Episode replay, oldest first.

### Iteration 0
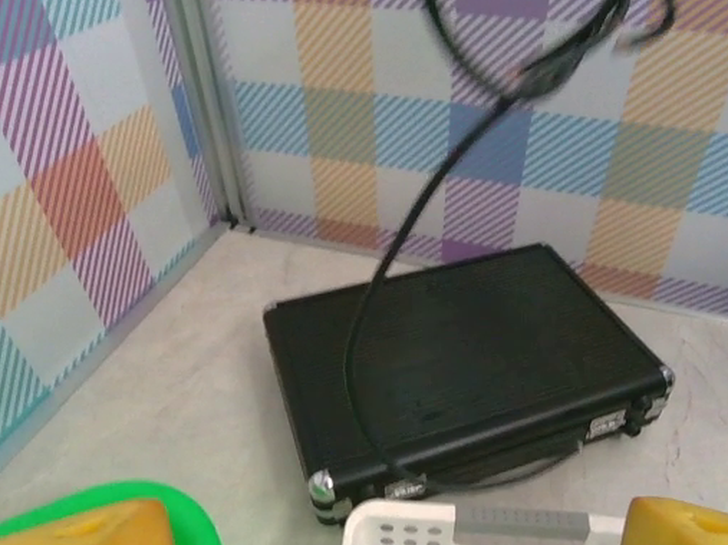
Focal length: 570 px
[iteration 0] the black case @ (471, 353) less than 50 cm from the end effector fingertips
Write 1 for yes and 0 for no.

1


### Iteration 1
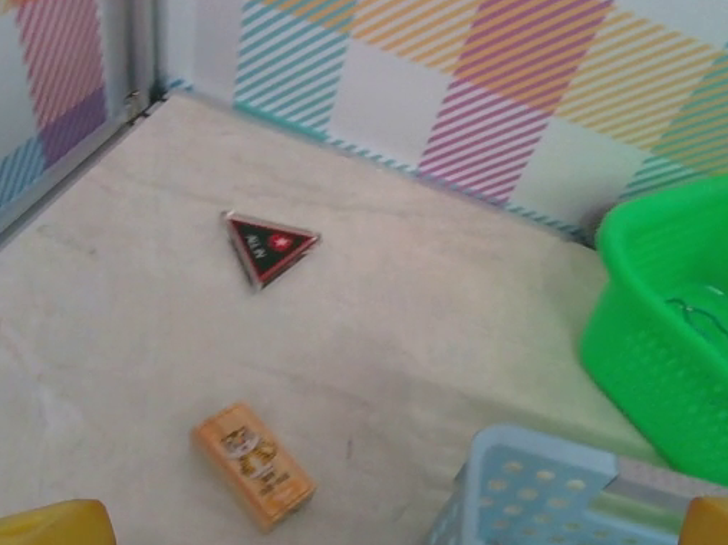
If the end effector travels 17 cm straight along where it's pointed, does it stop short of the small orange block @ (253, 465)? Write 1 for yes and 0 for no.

0

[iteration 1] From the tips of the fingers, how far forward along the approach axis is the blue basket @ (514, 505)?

The approach-axis offset between the TCP and the blue basket @ (514, 505) is 12.3 cm.

